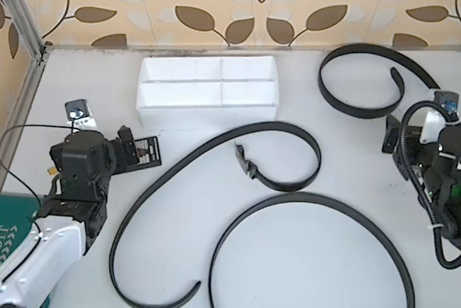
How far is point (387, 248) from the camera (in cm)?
88.7
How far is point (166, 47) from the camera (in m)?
1.249
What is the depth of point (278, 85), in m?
1.060
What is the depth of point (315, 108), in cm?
111.6
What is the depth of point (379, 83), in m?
1.155
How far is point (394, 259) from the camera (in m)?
0.877
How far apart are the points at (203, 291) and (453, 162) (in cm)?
47.9
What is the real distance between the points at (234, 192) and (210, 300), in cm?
23.0
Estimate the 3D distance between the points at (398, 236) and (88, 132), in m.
0.613
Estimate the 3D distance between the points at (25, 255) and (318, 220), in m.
0.579
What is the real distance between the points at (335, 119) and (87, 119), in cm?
57.3
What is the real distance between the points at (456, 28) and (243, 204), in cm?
73.4
